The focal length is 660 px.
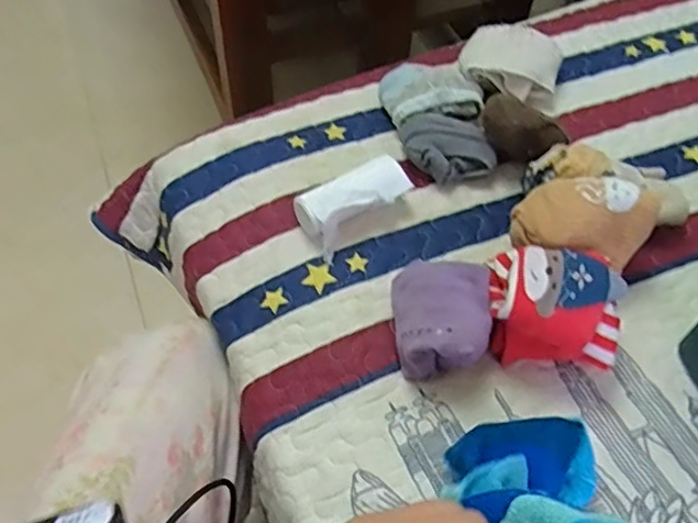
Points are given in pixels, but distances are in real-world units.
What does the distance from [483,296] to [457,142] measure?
170mm

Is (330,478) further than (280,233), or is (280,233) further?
(280,233)

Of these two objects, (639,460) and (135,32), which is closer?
(639,460)

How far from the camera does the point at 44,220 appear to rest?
1223 millimetres

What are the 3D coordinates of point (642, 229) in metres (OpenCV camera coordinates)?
(0.212, -0.023, 0.474)

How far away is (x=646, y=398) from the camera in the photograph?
1.509ft

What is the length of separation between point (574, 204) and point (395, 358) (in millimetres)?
169

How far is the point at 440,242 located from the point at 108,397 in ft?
0.933

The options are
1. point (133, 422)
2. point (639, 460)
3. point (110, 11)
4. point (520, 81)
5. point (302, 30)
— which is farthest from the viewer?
point (110, 11)

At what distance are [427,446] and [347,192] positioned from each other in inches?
7.88

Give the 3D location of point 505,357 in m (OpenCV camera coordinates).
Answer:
(0.109, 0.067, 0.458)

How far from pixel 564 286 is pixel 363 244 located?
0.166 metres

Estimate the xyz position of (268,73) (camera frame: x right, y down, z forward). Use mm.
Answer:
(-128, -301, 1048)

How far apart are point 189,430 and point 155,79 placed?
1.157 m

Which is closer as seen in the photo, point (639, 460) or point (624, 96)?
point (639, 460)

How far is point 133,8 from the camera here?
4.805 ft

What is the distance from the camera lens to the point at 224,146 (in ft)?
1.985

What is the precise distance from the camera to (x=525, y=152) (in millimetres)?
559

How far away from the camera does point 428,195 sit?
55.9cm

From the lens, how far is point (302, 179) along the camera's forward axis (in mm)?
564

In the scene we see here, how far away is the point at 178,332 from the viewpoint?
54.3 cm

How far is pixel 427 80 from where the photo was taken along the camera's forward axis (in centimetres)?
60.4

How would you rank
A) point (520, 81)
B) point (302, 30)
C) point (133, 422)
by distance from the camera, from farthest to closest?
point (302, 30), point (520, 81), point (133, 422)
